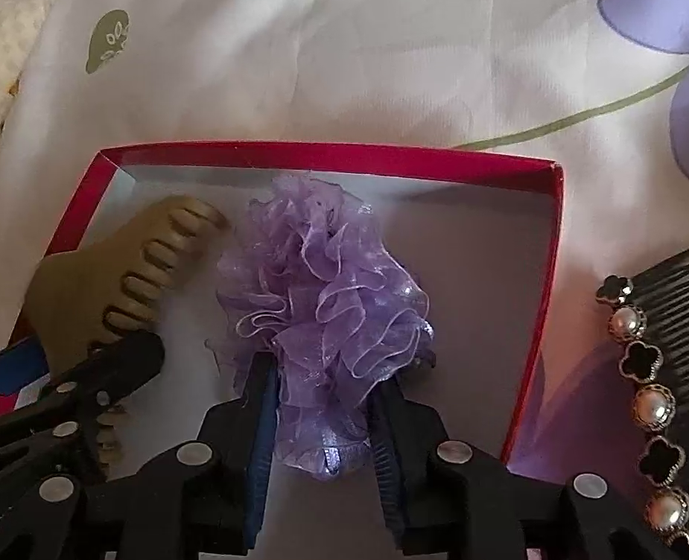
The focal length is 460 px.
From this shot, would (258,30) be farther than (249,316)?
Yes

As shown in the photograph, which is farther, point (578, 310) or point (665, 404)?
point (578, 310)

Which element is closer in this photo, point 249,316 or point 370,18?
point 249,316

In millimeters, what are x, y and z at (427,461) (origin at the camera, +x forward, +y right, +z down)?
(81, 16, 35)

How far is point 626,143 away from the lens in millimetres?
132

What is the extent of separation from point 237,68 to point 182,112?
3.8 cm

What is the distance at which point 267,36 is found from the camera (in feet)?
0.64

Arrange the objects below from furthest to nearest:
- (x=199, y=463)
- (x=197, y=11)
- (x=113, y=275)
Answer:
(x=197, y=11)
(x=113, y=275)
(x=199, y=463)

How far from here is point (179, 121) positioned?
0.695 feet

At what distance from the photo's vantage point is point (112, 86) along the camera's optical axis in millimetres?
252

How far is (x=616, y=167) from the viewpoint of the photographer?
0.13m

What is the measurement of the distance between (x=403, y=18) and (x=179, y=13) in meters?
0.15

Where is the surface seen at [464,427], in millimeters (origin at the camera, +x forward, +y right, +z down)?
(115, 32, 40)

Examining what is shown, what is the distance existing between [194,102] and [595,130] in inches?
7.22

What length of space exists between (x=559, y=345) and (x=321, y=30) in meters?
0.16

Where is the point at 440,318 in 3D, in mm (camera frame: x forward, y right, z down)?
(131, 28, 11)

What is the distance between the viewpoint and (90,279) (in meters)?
0.16

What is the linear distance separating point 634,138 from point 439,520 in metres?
0.14

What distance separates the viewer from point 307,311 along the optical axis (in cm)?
11.8

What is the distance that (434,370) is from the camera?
12.6cm

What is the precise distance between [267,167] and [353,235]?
0.06 m

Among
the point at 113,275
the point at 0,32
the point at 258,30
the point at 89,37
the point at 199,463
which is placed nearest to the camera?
the point at 199,463

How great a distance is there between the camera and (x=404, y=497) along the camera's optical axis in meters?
0.08
